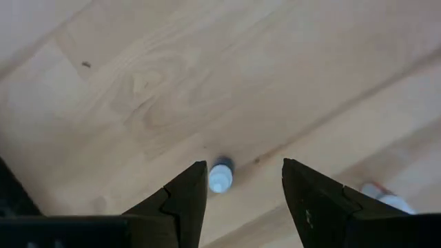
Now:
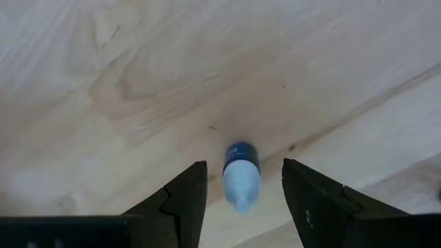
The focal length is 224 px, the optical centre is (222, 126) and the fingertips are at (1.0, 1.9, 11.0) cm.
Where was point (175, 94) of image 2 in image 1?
[180, 124]
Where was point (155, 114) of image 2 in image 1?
[166, 137]
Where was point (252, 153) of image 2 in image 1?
[230, 164]
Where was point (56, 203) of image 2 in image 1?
[92, 204]
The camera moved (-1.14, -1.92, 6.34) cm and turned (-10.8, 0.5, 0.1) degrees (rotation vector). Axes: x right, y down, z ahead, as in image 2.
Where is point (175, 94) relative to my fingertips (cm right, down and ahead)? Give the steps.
In image 1: (180, 124)
Lens distortion: small, but there's too little parallax to triangulate reliably
Estimated depth ~ 12.3 cm
Right of the camera = (x - centre x) * depth / focal length = (175 - 222) * 12.3 / 224 = -2.6 cm
Down from the camera = (y - centre y) * depth / focal length = (94 - 126) * 12.3 / 224 = -1.8 cm
Offset = (right, down, depth) - fingertips = (-2.6, -1.8, 12.3) - (1.0, 1.9, 11.0) = (-3.6, -3.7, 1.3) cm
Between the fingers? no
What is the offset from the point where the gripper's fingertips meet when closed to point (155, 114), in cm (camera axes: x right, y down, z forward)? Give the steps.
In image 1: (166, 137)
Lens distortion: small
Without the rotation = (166, 137) rotated by (10.8, -0.5, -0.1) degrees = (163, 95)
Shift in y = 95 - 114 = -19 px
Pixels from centre = 95 - 126 = -31 px
Depth = (focal length * move down - pixels from centre * move ahead) / shift = (224 * (-1.92) - (-31) * 6.34) / (-19) = (-430.08 - (-196.54)) / (-19) = -233.54 / (-19) = 12.3 cm
Right of the camera = (x - centre x) * depth / focal length = (155 - 222) * 12.3 / 224 = -3.7 cm
Down from the camera = (y - centre y) * depth / focal length = (114 - 126) * 12.3 / 224 = -0.7 cm
Offset = (right, down, depth) - fingertips = (-3.7, -0.7, 12.3) - (1.0, 1.9, 11.0) = (-4.7, -2.6, 1.3) cm
Between the fingers? no
